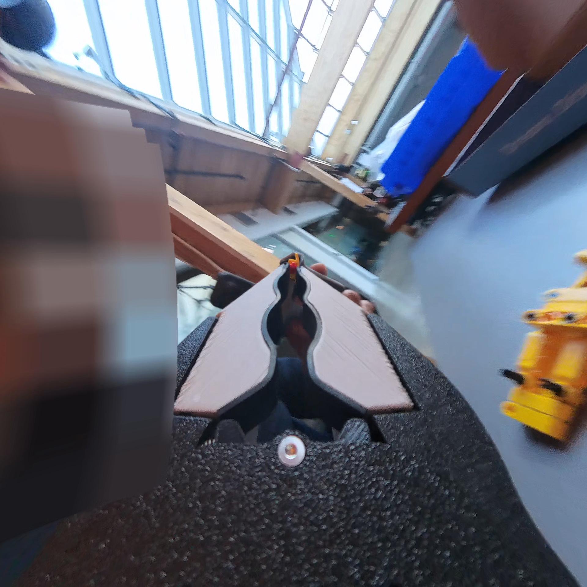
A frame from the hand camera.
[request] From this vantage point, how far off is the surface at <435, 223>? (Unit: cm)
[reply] 57.1 cm
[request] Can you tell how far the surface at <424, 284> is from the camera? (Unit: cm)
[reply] 38.7 cm
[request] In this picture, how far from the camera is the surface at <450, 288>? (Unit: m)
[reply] 0.296 m
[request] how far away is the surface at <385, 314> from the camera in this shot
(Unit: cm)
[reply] 320.9 cm
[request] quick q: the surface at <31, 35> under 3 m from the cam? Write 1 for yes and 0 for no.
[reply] 1
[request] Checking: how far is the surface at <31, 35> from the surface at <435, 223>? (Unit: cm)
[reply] 213.1 cm
